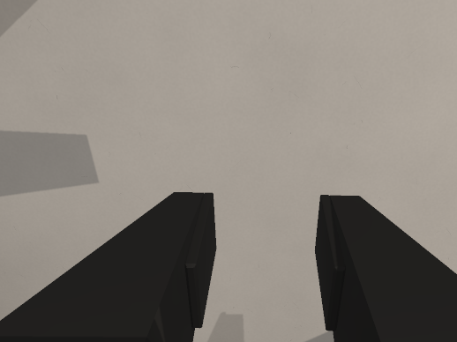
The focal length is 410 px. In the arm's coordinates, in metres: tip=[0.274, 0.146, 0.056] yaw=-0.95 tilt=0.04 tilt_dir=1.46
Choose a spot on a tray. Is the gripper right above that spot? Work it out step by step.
Tray: at (268, 138)
Where the gripper would land: (271, 152)
Offset right in the picture ≈ -0.001 m
Offset up in the picture ≈ 0.004 m
Picture right, in the arm's axes = (cos(yaw), sin(yaw)) = (cos(-0.95), sin(-0.95)) = (0.582, -0.813)
Picture up, in the arm's axes = (-sin(yaw), cos(yaw)) = (0.813, 0.582)
Move = offset right * picture right + offset up * picture up = -0.001 * (0.582, -0.813) + 0.004 * (0.813, 0.582) = (0.003, 0.003) m
Goal = tip + move = (0.274, 0.146) + (0.003, 0.003) = (0.277, 0.149) m
Distance to move = sqrt(0.003^2 + 0.003^2) = 0.004 m
Lined up (within 0.02 m)? 0.004 < 0.02, so yes
